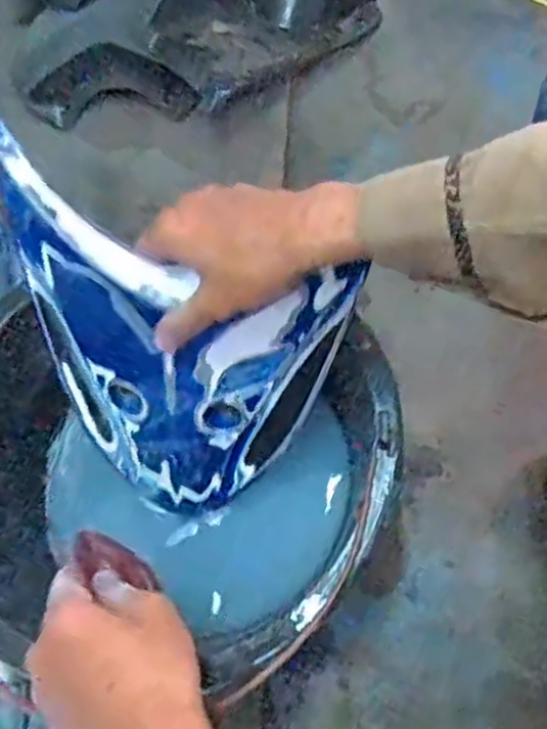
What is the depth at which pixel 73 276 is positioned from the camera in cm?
54.0

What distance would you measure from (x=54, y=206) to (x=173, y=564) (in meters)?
0.363

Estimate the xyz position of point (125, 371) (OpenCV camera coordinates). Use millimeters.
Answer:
(-106, 4, 567)

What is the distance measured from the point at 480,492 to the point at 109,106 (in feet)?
2.081

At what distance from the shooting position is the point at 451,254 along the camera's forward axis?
403mm

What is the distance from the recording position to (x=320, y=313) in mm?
528

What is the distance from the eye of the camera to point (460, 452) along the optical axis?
0.805 m

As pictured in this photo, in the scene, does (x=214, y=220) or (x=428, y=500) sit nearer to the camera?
(x=214, y=220)

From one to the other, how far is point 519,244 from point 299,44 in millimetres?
660

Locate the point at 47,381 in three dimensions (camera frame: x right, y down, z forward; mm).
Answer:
(-175, 13, 620)

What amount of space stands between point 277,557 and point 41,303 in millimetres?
338

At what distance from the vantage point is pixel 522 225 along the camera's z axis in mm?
377

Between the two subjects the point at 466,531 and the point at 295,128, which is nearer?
the point at 466,531

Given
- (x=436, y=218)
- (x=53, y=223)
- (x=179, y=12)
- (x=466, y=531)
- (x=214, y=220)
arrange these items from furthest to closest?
(x=179, y=12) → (x=466, y=531) → (x=53, y=223) → (x=214, y=220) → (x=436, y=218)

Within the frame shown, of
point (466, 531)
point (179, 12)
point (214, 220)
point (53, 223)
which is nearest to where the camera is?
point (214, 220)

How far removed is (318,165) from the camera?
97.1 centimetres

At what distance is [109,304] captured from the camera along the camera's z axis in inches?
21.21

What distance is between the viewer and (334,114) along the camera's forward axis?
95.4 cm

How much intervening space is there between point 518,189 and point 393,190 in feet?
0.233

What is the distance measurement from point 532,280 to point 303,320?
0.570 ft

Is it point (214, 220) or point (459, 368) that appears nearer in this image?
point (214, 220)

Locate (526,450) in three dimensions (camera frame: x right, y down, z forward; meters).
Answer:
(0.269, 0.091, 0.793)

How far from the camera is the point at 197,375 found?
0.546m
